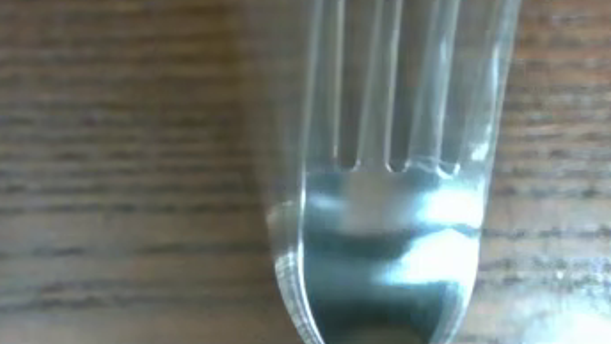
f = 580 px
I'd like the distance from the camera to point (304, 302). Report lengths in mm.
Answer: 90
how far away is point (604, 305) from the camera in this shot
Report lengths in mm.
Answer: 85
So how far is point (190, 158) from point (439, 89)? Report lengths in mm.
Answer: 37
What's the camera's distance to point (439, 89)? Report lengths in mm.
Answer: 79
In this picture, how far from the camera is point (256, 217)? Report lengths in mm.
Answer: 88
Distance of point (256, 217) relative to point (604, 305)? Report lengths in mm.
Answer: 56
